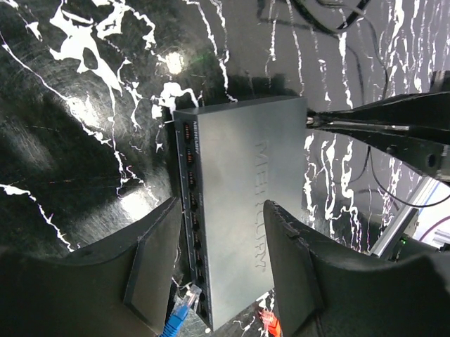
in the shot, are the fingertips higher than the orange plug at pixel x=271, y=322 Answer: Yes.
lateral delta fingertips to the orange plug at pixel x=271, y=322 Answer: Right by 0.052 meters.
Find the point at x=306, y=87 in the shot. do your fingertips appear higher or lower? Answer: Lower.
